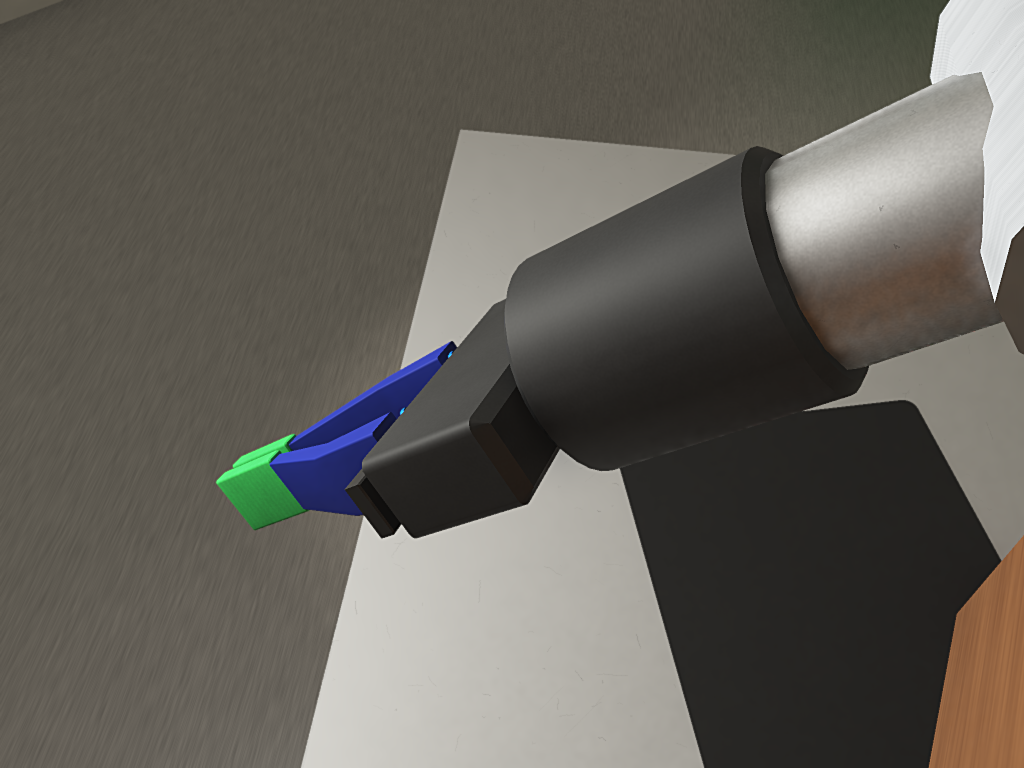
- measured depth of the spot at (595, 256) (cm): 23.5
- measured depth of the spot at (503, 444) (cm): 23.6
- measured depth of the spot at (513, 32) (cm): 258.3
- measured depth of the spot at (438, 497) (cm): 24.9
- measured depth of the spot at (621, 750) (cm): 57.5
